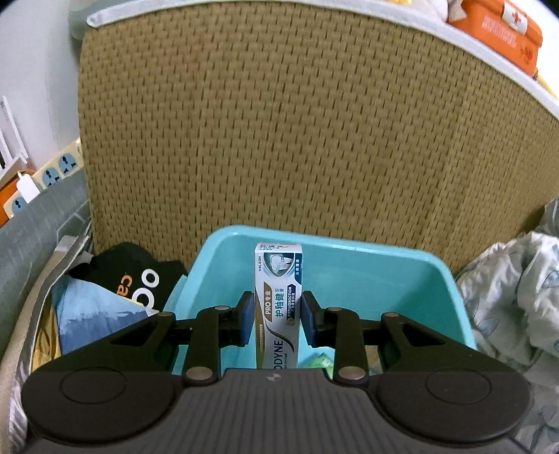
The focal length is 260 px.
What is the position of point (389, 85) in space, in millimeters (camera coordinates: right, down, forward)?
(133, -175, 252)

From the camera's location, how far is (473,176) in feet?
0.970

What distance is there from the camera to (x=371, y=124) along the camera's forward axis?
28.0cm

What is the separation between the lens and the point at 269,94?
0.269 meters

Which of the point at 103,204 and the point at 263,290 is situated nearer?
the point at 263,290

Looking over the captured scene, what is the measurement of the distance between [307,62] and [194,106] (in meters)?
0.143

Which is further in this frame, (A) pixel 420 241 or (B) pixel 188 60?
(A) pixel 420 241

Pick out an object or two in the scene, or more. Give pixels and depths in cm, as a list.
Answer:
- woven tan headboard (296, 140): 29.8 cm
- black cap (136, 275): 31.1 cm
- bin (349, 244): 25.9 cm

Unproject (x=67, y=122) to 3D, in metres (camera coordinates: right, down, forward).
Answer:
(-0.396, -0.212, 0.342)

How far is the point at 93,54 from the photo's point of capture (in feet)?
0.747

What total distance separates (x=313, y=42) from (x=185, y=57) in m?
0.150

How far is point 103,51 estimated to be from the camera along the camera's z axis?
22.6 cm

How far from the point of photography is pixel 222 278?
259 mm

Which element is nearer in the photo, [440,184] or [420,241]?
[440,184]

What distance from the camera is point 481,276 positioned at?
0.273 metres

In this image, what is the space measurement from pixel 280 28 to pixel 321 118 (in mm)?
120

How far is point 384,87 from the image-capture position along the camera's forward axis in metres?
0.254

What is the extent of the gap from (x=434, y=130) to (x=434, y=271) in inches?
7.05
